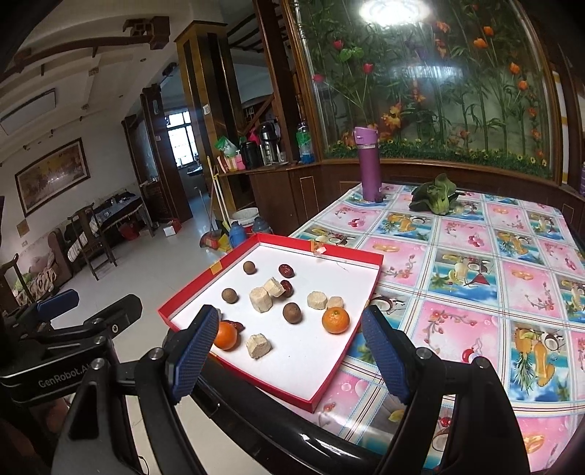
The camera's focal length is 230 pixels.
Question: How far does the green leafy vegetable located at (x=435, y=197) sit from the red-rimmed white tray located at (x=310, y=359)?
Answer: 0.46 m

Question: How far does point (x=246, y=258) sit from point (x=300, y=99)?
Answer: 1.57 m

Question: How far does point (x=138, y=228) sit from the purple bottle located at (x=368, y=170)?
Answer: 4.03 m

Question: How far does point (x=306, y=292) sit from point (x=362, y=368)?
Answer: 0.14 m

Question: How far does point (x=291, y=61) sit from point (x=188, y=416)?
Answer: 2.43 m

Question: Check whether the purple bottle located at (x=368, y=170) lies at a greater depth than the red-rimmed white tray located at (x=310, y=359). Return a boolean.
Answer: true

